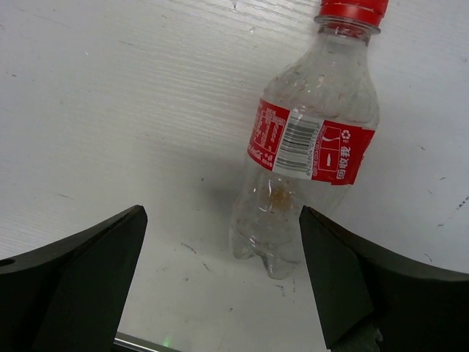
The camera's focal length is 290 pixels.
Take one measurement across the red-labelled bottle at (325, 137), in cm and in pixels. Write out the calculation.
Physical size ~ 6.3 cm
Edge pixels: (258, 109), (363, 153)
Apparent size = sqrt((363 - 258)**2 + (153 - 109)**2) = 114 px
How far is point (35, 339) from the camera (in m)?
0.07
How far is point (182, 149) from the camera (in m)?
0.21
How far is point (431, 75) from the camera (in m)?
0.17
